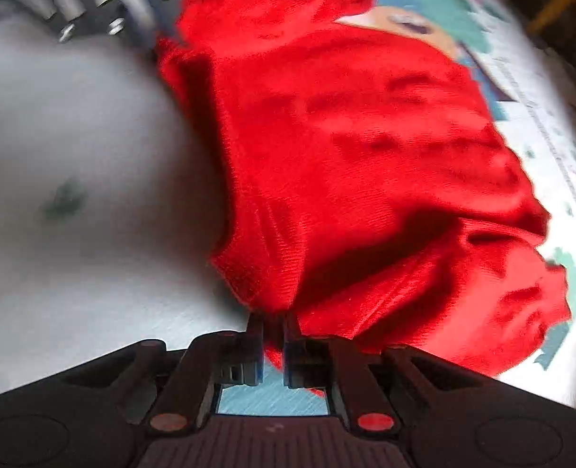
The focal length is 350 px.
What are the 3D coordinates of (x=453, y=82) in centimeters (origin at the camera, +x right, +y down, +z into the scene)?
(17.6, -15.9, 31.7)

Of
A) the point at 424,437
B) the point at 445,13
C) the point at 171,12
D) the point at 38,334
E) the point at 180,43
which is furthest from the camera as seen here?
the point at 445,13

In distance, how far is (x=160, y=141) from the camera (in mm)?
190

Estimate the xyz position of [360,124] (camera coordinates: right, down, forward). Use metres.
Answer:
(0.053, -0.079, 0.243)

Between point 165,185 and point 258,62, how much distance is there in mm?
117

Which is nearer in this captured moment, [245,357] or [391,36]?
[245,357]

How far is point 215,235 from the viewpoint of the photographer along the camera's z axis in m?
0.185

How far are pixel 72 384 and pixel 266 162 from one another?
0.167 m

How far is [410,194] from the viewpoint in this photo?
234mm

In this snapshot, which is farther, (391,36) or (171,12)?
(391,36)

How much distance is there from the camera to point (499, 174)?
0.286m

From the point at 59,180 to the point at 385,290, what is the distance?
0.592 feet

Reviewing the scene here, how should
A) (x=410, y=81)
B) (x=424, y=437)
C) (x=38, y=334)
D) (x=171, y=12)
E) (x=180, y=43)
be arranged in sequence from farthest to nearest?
1. (x=410, y=81)
2. (x=180, y=43)
3. (x=171, y=12)
4. (x=38, y=334)
5. (x=424, y=437)

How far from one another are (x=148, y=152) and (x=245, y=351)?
0.137 m

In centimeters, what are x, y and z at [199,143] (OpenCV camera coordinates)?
(-5.2, -5.4, 20.0)

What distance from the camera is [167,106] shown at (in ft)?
0.657

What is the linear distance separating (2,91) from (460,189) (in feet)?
1.109

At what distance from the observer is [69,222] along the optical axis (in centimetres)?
15.6

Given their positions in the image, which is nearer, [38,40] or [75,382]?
[75,382]

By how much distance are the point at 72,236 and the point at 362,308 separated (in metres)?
0.148

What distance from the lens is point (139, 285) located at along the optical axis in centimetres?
16.1

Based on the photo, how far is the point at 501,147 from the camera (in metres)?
0.305

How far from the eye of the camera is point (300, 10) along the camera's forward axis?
0.843ft
